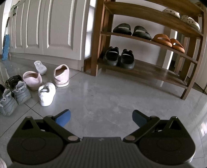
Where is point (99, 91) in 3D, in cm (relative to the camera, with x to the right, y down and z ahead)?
(-2.0, 1.5, 47.6)

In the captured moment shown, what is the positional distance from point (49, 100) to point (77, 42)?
392 millimetres

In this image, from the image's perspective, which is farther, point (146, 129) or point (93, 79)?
point (93, 79)

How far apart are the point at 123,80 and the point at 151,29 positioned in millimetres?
564

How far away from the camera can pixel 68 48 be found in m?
0.583

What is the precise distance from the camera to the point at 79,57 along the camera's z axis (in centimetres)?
58.7

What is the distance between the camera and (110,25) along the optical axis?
2.106ft

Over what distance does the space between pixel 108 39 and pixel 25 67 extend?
28.90 inches

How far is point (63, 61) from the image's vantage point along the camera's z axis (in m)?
0.664

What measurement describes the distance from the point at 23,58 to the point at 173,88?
1.562 m

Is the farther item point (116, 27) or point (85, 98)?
point (116, 27)

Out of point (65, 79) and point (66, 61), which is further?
point (66, 61)

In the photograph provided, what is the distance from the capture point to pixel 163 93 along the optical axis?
544mm

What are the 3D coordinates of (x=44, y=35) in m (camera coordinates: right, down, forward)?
(-0.462, -0.419, 0.587)

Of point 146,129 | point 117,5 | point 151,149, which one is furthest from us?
point 117,5

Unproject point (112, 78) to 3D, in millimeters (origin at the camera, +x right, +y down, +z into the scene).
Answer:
(56, -61, 611)

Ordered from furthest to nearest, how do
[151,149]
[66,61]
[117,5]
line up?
[66,61]
[117,5]
[151,149]

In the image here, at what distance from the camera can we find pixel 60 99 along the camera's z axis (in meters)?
0.389

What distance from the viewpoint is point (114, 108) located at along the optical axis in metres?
0.386

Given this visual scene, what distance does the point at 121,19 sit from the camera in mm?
706

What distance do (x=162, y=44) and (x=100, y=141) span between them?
599mm

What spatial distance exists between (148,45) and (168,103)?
522mm

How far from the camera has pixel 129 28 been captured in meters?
0.494
